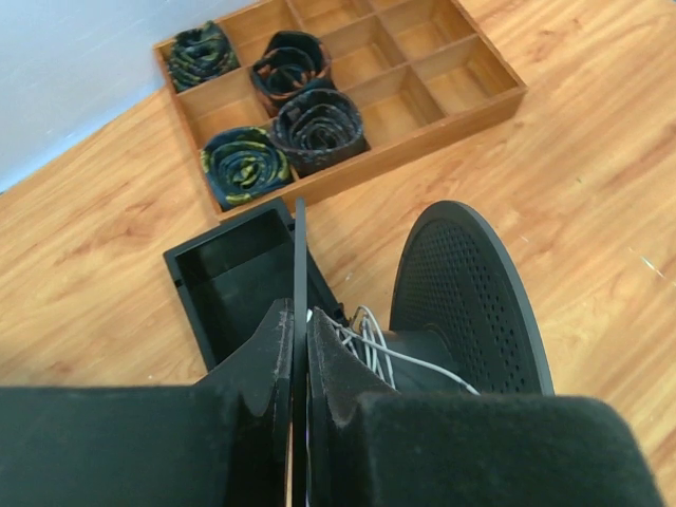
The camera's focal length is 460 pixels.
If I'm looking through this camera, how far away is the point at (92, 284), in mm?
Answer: 477 mm.
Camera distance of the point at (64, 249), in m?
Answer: 0.495 m, roughly.
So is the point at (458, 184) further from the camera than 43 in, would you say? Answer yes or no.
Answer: no
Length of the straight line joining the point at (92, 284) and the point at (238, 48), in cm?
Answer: Estimated: 34.4 cm.
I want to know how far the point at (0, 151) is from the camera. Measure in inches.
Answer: It's about 19.9 in away.
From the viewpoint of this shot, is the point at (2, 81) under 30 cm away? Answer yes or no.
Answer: no
